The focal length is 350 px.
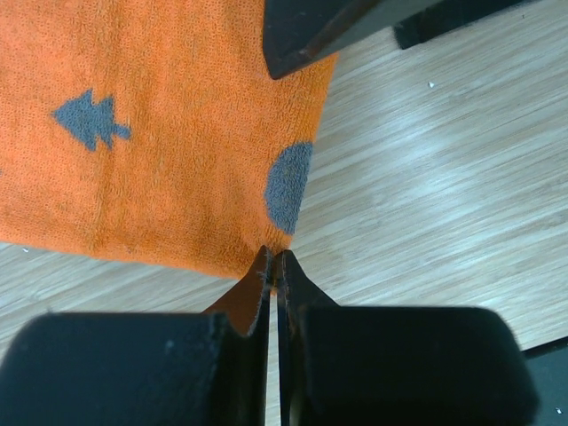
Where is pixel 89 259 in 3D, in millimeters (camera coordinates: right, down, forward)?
(-104, 24, 184)

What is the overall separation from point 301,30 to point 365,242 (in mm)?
108

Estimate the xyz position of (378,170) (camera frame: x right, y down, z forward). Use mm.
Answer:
(45, -21, 166)

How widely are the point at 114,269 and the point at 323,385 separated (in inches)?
7.05

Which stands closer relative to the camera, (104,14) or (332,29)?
(332,29)

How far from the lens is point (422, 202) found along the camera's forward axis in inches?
6.62

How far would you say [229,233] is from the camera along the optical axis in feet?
0.506

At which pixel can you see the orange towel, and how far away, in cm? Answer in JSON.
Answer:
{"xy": [177, 133], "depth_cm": 14.8}

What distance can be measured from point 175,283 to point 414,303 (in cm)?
12.6

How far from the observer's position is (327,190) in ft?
0.555

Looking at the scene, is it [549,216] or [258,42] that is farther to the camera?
[549,216]

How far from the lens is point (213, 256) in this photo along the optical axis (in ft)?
0.524

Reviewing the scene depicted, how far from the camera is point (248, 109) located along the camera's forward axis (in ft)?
0.457

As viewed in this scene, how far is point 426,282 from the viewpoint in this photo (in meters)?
0.177

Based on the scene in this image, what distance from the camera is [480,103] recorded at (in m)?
0.156

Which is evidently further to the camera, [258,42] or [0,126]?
[0,126]

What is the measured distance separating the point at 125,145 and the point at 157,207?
0.030 m

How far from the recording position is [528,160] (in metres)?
0.161
